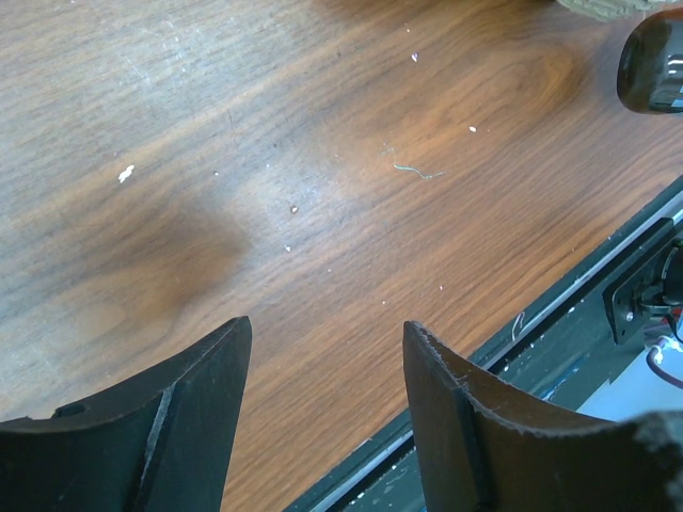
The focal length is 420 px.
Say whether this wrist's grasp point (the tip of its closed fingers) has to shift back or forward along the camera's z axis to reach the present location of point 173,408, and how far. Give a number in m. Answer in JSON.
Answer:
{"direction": "back", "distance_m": 0.068}

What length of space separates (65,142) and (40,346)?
0.092 meters

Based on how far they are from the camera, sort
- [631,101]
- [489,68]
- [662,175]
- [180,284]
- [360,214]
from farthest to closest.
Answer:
1. [662,175]
2. [631,101]
3. [489,68]
4. [360,214]
5. [180,284]

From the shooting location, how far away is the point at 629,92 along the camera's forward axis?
0.972 ft

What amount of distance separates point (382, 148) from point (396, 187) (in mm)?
26

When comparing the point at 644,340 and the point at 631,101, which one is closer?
the point at 631,101

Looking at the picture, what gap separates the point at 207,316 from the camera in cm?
22.1

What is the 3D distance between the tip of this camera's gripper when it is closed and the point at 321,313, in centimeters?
10.7

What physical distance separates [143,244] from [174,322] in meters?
0.043

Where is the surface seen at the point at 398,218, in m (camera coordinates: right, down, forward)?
(0.032, -0.027, 0.267)

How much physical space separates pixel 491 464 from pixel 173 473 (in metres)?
0.060

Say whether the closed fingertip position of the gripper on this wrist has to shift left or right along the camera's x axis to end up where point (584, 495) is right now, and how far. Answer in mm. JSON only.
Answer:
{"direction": "right", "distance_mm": 34}

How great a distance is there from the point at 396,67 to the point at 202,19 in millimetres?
110

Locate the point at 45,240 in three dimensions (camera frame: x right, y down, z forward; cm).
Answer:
(-13.2, -0.8, 17.9)

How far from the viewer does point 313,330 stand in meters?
0.255

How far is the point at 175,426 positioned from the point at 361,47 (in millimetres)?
216

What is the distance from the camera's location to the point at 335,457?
285mm

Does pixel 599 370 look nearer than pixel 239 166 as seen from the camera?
No

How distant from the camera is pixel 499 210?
0.311 meters

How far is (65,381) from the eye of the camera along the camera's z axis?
19.4cm

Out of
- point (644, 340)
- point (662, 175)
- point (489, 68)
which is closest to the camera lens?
point (489, 68)

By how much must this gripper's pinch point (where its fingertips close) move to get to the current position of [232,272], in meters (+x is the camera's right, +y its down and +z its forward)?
(-0.054, -0.017, 0.074)

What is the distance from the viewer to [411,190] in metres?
0.268

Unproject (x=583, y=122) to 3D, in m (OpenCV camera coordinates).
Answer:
(0.192, -0.113, 0.337)

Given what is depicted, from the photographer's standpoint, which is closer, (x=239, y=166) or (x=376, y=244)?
(x=239, y=166)

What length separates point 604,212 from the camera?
380 millimetres

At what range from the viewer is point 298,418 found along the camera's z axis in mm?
263
